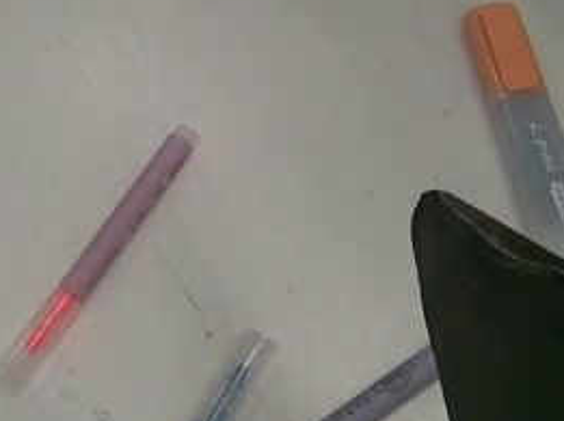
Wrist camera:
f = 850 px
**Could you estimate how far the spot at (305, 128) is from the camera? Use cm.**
Depth: 35.0 cm.

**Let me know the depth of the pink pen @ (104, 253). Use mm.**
I'd estimate 325 mm.

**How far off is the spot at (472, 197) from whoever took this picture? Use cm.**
The spot at (472, 197) sits about 33.9 cm away.

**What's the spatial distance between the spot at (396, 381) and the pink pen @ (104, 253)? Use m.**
0.117 m

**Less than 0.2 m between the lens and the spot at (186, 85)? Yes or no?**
no

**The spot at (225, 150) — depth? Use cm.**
That's 34.7 cm.

